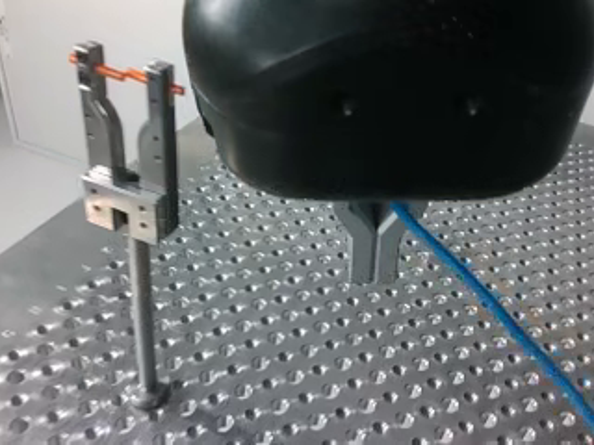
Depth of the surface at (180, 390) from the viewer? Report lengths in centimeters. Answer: Depth: 28 centimeters.
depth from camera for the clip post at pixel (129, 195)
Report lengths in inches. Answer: Its depth is about 8 inches.
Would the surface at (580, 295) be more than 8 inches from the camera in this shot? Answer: Yes
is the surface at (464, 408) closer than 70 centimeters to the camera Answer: Yes
